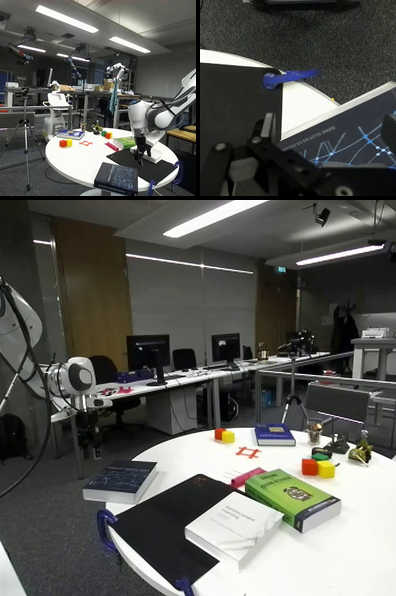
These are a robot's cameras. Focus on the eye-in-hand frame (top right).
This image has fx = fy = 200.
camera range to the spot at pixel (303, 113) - 0.35 meters
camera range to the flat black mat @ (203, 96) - 0.40 meters
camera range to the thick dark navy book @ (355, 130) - 0.29 meters
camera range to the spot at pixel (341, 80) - 1.04 meters
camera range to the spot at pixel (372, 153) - 0.29 meters
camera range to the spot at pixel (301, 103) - 0.35 meters
